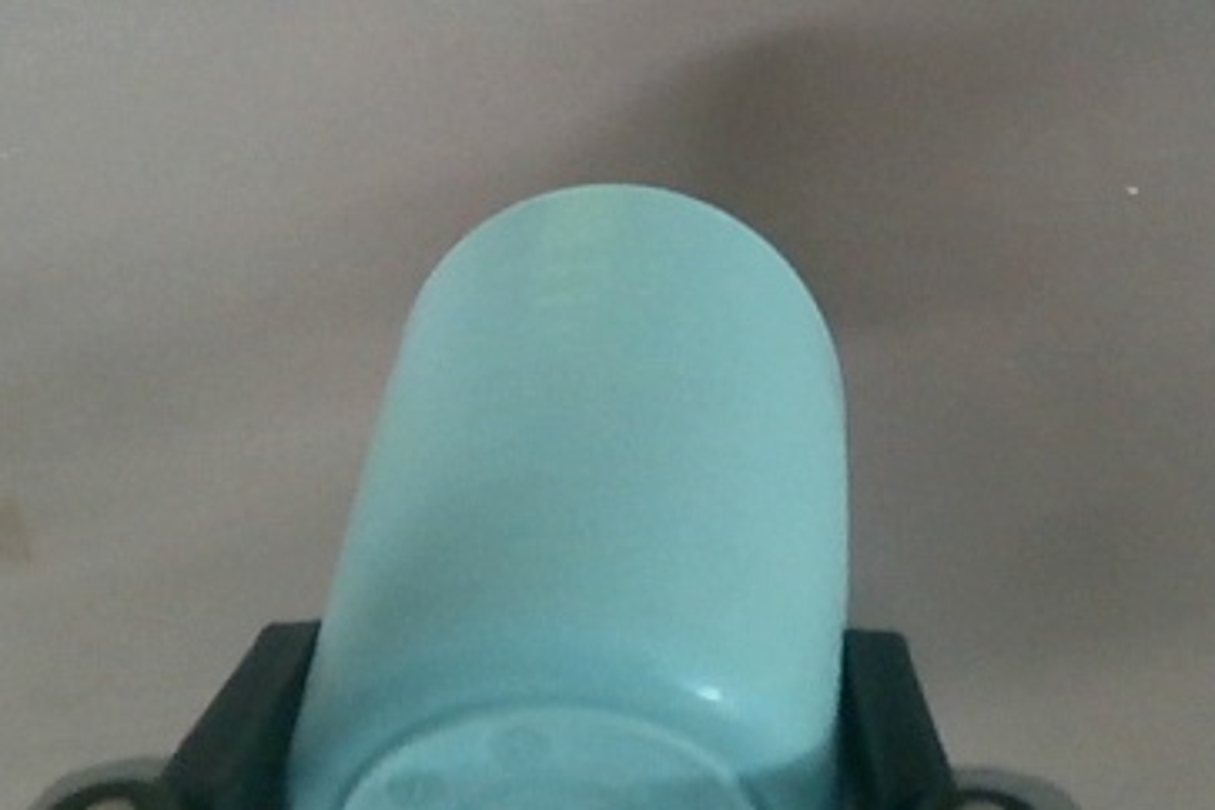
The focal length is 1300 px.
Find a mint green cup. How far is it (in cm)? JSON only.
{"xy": [570, 801], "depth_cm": 12.6}
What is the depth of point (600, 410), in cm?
15.1
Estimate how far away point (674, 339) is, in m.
0.17
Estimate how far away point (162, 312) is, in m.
0.36
